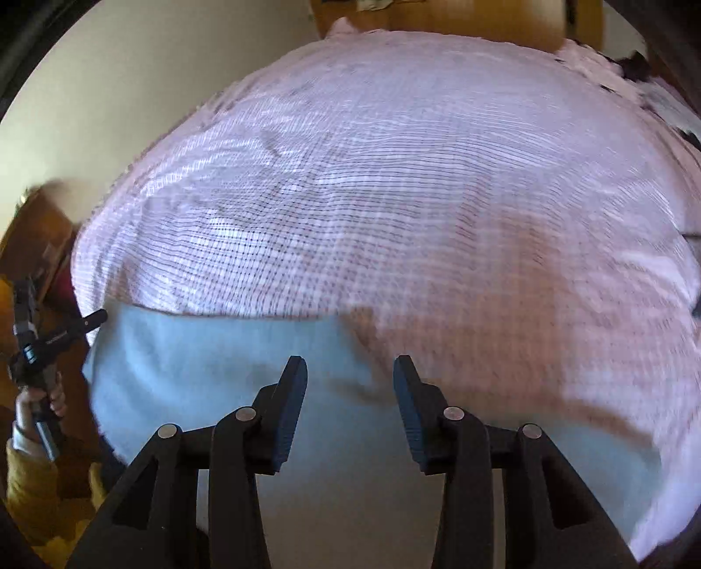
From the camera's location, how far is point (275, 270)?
20.3cm

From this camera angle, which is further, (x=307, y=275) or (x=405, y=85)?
(x=405, y=85)

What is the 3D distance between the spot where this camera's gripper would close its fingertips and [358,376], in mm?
26

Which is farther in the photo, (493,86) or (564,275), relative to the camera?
(493,86)

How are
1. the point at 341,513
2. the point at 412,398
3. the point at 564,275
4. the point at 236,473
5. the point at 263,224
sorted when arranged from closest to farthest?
the point at 236,473, the point at 412,398, the point at 341,513, the point at 564,275, the point at 263,224

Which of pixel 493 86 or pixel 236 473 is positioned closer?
pixel 236 473

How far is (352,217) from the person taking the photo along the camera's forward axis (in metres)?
0.212

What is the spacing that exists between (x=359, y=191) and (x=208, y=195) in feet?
0.634

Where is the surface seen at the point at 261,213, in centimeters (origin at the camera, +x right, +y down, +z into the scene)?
(-8.3, -7.6, 23.8)

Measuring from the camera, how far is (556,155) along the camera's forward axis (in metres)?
0.205

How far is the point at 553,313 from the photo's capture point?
139mm

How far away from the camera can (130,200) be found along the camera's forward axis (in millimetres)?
379

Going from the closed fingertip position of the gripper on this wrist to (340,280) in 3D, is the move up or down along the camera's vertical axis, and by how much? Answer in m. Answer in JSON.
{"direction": "up", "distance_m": 0.046}

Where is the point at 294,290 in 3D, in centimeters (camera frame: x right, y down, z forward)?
(-3.9, -0.2, 19.1)

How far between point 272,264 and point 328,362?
93mm

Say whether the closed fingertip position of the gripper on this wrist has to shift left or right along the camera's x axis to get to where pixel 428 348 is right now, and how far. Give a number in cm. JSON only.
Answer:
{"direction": "right", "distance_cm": 4.6}

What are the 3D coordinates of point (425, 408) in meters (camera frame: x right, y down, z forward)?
(0.025, 0.038, 0.080)

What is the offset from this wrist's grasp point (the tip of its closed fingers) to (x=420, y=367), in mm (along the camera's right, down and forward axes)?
(40, 6, 18)

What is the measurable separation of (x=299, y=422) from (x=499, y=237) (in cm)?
18.8

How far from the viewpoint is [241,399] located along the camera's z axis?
0.163 meters

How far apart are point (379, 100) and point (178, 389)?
439 mm

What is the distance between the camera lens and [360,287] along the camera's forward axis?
18.1cm

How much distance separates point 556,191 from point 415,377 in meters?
0.229

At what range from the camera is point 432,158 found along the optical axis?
230 mm

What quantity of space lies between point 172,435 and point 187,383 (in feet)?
0.467

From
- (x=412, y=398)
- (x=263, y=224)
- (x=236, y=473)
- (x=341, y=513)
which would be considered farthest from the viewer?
(x=263, y=224)

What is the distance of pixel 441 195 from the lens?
204 mm
